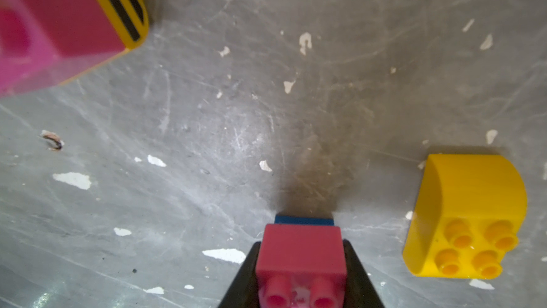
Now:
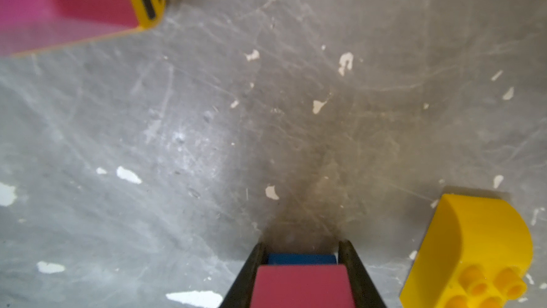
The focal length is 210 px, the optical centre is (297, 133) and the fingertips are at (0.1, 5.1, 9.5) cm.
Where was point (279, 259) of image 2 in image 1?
[282, 220]
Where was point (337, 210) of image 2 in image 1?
[325, 177]
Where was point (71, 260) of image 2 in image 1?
[133, 226]
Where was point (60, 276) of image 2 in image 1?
[129, 237]
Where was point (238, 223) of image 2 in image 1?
[243, 193]
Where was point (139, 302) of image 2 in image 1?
[185, 257]
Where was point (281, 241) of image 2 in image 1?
[282, 206]
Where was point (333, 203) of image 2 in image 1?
[320, 171]
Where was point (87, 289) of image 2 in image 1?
[149, 247]
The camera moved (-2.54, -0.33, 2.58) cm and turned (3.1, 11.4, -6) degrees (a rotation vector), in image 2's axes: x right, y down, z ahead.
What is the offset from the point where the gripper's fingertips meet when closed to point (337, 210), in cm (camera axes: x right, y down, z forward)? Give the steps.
Same point in image 1: (325, 177)
Lens distortion: small
Without the rotation = (325, 177) rotated by (-3.1, -11.4, 6) degrees = (278, 189)
Shift in x = 278 - 337 = -59 px
Pixels from centre = 278 - 297 = -19 px
Depth = (focal length * move right - pixels from centre * move ahead) / shift = (210 * (-2.54) - (-19) * 2.58) / (-59) = (-533.4 - (-49.02)) / (-59) = -484.38 / (-59) = 8.2 cm
Right of the camera: about 1.5 cm
Down from the camera: about 2.8 cm
From the fingertips = (right, down, depth) - fingertips = (1.5, 2.8, 8.2) - (0.1, 5.1, 9.5) = (1.4, -2.3, -1.3) cm
Is that point where the fingertips would close? no
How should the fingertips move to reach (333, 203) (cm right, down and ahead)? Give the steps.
Same point in image 1: (320, 171)
Lens distortion: small
Without the rotation = (320, 171) rotated by (-3.1, -11.4, 6) degrees = (273, 183)
Shift in x = 273 - 333 = -60 px
Pixels from centre = 273 - 297 = -24 px
Depth = (focal length * move right - pixels from centre * move ahead) / shift = (210 * (-2.54) - (-24) * 2.58) / (-60) = (-533.4 - (-61.92)) / (-60) = -471.48 / (-60) = 7.9 cm
Right of the camera: about 1.3 cm
Down from the camera: about 2.4 cm
From the fingertips = (right, down, depth) - fingertips = (1.3, 2.4, 7.9) - (0.1, 5.1, 9.5) = (1.2, -2.7, -1.6) cm
Is that point where the fingertips would close? no
